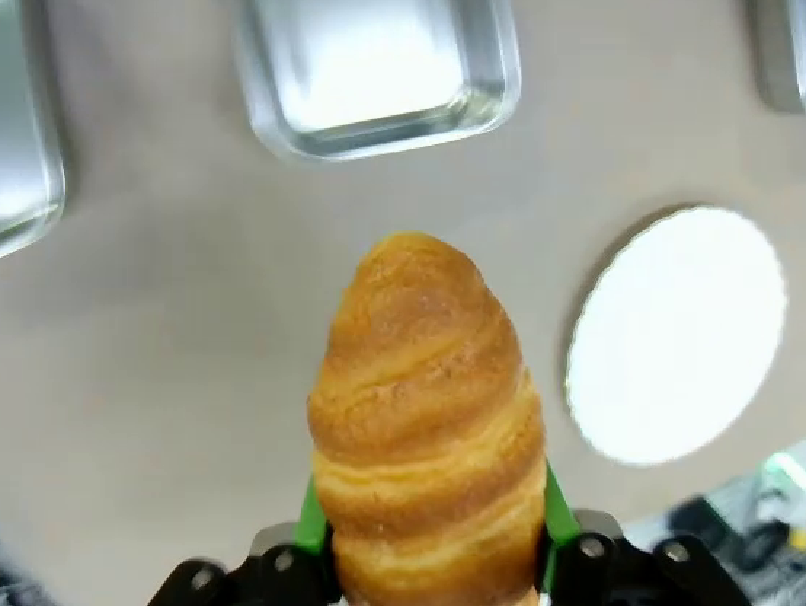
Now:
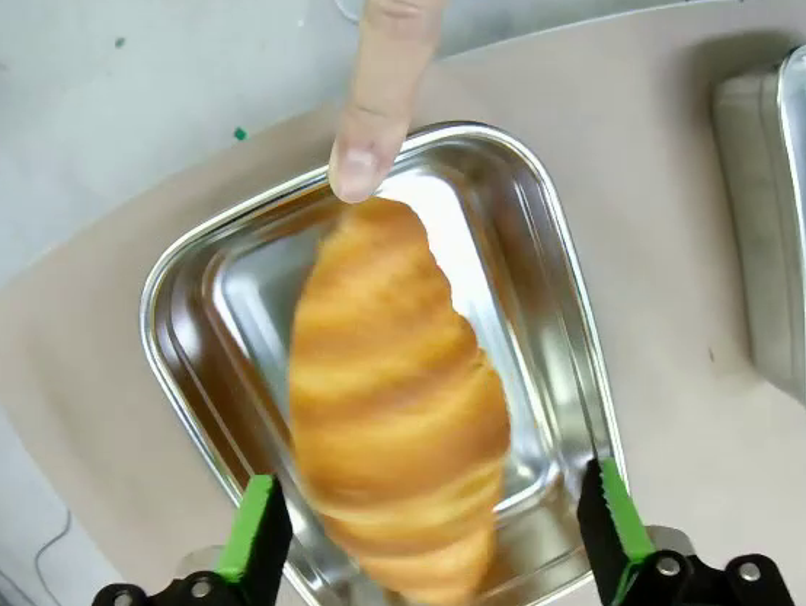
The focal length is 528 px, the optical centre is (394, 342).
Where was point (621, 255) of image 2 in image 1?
[142, 14]
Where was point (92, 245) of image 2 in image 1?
out of view
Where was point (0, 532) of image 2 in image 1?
out of view
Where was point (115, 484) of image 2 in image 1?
out of view
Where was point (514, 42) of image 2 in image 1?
out of view
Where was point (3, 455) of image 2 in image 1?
out of view
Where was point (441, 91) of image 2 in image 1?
out of view
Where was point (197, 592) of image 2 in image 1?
on the gripper
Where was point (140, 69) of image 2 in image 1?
out of view
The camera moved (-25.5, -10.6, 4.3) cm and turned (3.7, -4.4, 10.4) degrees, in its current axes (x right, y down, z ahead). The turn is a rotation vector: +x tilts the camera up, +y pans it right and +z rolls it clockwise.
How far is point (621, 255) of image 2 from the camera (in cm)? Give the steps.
Same point in image 1: (142, 14)
Lens distortion: too large to triangulate
Depth by eye: about 21.6 cm
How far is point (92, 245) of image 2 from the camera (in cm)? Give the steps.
Same point in image 1: out of view, so can't triangulate
Depth by eye: about 17.8 cm
